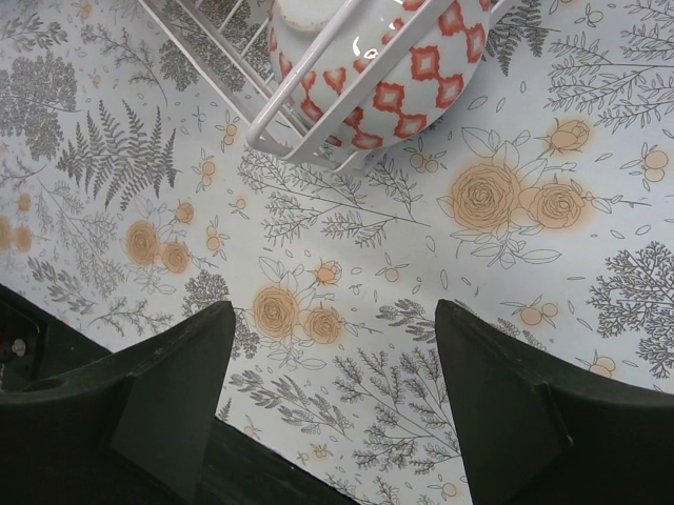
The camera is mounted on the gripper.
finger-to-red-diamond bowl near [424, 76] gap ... 11.1 cm
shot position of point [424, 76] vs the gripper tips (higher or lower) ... higher
